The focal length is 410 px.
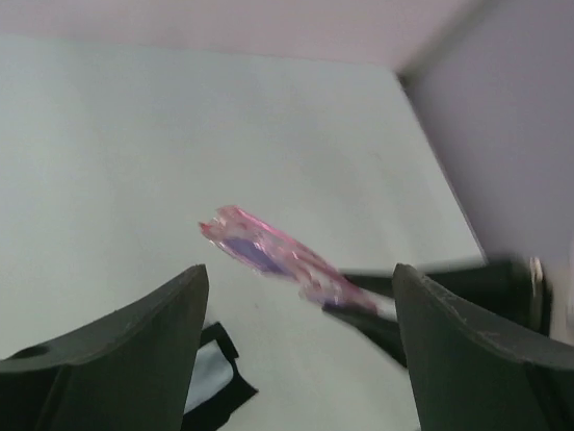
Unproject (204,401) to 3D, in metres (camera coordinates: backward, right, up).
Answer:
(-0.481, -0.097, -0.219)

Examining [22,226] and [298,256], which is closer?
[298,256]

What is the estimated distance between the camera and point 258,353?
53.8 cm

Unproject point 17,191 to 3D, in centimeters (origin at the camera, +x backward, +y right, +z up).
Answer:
(-48.9, -31.8, 2.9)

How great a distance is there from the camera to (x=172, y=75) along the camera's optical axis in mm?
658

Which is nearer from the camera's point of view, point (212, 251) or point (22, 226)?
point (22, 226)

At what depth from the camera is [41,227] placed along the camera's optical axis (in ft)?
1.588

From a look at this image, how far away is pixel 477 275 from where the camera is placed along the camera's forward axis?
22.8 centimetres

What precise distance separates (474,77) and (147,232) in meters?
0.760

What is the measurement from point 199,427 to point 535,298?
0.382m

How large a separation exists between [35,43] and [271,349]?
0.534m

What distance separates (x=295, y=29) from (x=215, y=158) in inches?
11.89

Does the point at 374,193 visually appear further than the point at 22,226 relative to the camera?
Yes

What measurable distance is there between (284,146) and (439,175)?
0.381 m

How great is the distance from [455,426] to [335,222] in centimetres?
60.2

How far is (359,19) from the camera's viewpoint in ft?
2.531

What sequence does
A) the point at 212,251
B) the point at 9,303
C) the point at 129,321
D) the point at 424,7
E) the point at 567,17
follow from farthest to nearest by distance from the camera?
the point at 424,7, the point at 567,17, the point at 212,251, the point at 9,303, the point at 129,321

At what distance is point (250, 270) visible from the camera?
58.2 centimetres

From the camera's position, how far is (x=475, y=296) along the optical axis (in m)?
0.223

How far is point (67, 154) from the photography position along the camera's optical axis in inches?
20.96

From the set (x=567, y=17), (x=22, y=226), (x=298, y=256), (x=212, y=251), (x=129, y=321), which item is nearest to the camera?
(x=129, y=321)

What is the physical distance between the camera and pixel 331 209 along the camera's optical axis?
696 mm

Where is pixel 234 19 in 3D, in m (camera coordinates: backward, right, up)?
(-0.669, -0.086, 0.322)
